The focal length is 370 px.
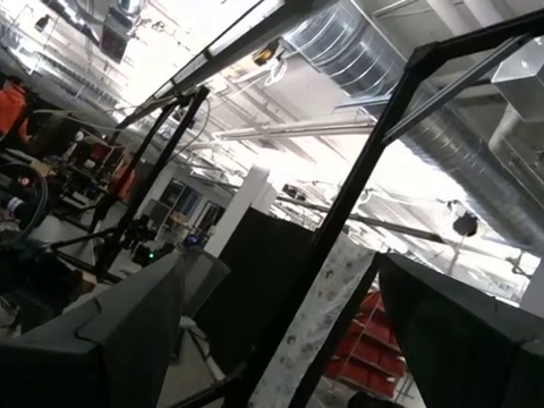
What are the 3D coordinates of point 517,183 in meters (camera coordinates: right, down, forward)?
(2.093, -0.179, 3.224)

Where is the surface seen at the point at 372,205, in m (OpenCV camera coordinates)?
(1.236, 0.021, 4.618)

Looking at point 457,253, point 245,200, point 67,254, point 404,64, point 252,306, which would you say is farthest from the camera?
point 245,200

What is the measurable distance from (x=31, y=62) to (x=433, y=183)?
499.9 centimetres

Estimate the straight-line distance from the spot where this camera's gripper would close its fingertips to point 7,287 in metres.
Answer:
0.348

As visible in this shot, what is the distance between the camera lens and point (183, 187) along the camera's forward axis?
16.404ft

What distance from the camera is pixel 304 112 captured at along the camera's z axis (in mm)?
4220

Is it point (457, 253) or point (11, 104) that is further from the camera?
point (457, 253)

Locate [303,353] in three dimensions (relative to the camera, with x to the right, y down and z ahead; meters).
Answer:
(0.232, 1.125, 2.772)

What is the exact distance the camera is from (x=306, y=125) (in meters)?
4.079

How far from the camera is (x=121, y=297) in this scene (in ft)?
0.238

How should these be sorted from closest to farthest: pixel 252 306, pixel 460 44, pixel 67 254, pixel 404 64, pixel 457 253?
pixel 460 44 → pixel 67 254 → pixel 404 64 → pixel 252 306 → pixel 457 253

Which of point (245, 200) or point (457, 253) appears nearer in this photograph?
point (457, 253)

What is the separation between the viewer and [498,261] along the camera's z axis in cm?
387.5

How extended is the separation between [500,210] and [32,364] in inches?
151.07

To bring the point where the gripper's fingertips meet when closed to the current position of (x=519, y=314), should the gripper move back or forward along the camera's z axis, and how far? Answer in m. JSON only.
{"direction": "back", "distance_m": 0.039}

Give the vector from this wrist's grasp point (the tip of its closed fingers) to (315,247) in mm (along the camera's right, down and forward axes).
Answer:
(84, 70, 651)

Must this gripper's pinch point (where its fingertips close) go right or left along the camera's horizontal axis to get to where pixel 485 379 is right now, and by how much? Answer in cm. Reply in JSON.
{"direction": "right", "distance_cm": 3.4}

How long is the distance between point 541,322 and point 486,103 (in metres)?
3.234

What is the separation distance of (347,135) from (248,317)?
6.789ft

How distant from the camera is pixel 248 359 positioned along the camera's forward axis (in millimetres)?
736

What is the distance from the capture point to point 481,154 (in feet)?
9.836

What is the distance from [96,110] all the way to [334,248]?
3715 millimetres

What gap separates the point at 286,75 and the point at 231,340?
271.4 centimetres

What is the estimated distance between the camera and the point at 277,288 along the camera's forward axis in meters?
3.506

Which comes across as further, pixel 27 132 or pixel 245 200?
pixel 245 200

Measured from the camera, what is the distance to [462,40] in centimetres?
72.2
